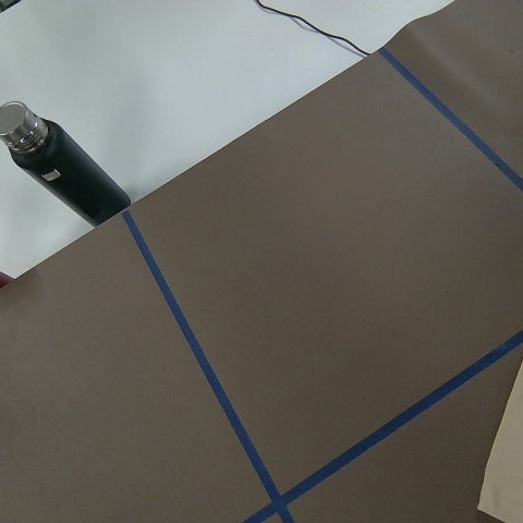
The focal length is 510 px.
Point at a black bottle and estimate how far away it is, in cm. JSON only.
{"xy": [43, 147], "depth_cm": 61.6}
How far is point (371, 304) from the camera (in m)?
0.545
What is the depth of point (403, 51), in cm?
66.6
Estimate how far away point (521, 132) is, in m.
0.590
